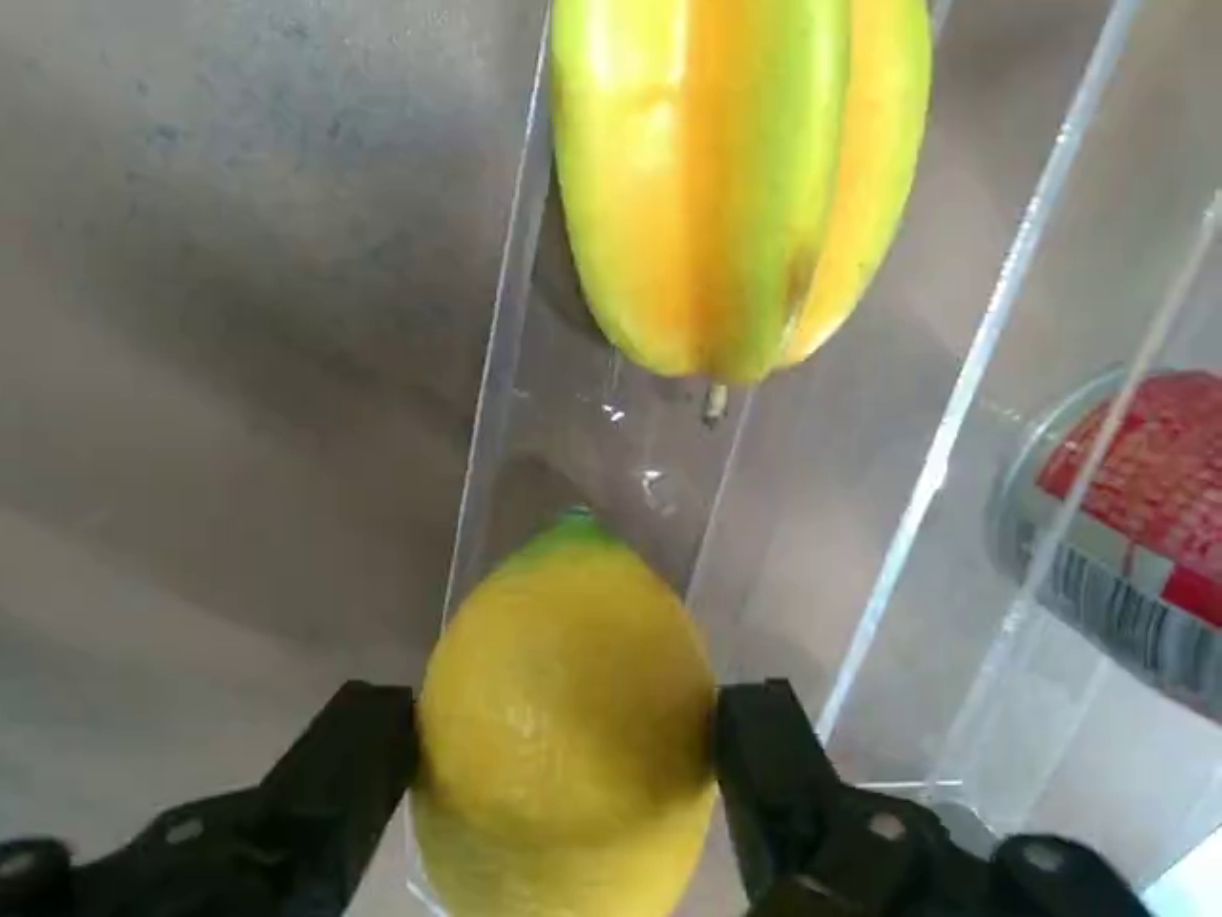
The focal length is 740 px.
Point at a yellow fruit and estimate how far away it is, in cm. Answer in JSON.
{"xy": [562, 797], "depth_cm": 11.8}
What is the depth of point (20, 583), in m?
0.177
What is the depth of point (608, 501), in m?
0.208
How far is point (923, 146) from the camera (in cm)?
18.9
